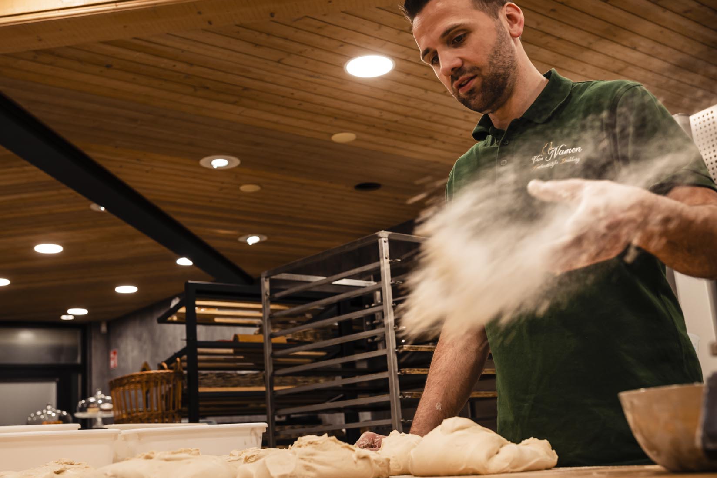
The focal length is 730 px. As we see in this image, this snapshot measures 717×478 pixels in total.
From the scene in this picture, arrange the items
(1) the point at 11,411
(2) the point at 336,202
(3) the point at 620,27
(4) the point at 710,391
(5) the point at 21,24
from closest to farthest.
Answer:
(4) the point at 710,391 → (5) the point at 21,24 → (3) the point at 620,27 → (2) the point at 336,202 → (1) the point at 11,411

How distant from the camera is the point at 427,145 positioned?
211 inches

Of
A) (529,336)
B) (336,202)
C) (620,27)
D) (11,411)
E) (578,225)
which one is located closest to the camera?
(578,225)

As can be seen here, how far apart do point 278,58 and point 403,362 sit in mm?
1898

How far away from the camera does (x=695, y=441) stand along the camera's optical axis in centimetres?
87

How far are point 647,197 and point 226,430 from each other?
146cm

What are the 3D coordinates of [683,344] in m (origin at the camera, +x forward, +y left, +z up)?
(1.51, -0.67, -0.22)

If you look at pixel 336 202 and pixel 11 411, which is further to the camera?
pixel 11 411

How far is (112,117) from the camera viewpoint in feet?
14.8

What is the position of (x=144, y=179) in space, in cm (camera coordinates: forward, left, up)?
(553, 163, 45)

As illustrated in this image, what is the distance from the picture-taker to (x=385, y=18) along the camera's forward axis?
3690 mm

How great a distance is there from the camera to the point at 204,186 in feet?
18.9

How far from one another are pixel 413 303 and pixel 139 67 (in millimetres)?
1983

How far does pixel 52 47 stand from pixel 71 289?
21.1 ft

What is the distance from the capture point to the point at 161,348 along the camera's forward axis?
10258mm

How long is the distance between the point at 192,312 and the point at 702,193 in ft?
13.3

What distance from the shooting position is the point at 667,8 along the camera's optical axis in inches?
152

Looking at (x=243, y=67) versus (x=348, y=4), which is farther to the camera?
(x=243, y=67)

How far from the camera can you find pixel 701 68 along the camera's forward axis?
4582 mm

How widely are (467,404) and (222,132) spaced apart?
8.33 ft

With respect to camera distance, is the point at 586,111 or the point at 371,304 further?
the point at 371,304

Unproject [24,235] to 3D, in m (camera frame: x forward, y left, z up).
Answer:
(6.81, 3.15, 0.03)

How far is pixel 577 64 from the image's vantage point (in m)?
4.37
